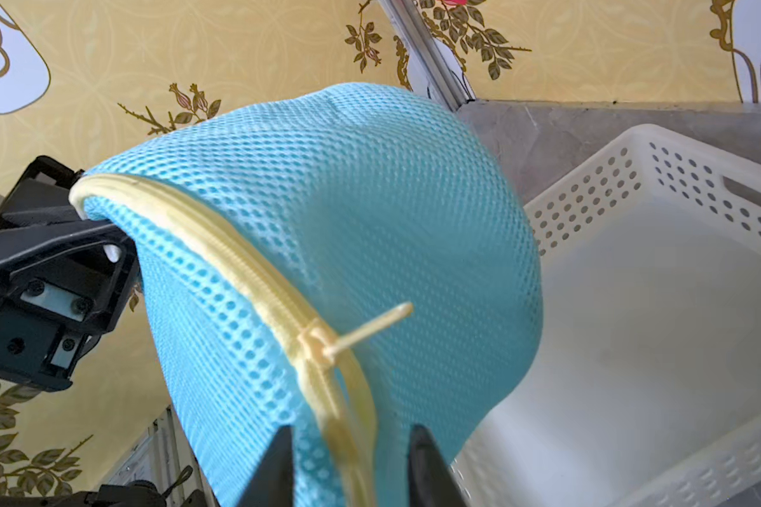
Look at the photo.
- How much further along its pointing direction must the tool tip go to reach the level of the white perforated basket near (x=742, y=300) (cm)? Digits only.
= 22.1
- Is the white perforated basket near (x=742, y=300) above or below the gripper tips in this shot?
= above
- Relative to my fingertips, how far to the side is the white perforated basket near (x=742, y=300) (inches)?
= right: 12.8
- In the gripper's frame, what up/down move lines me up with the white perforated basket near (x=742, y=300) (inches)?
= down: 5.4
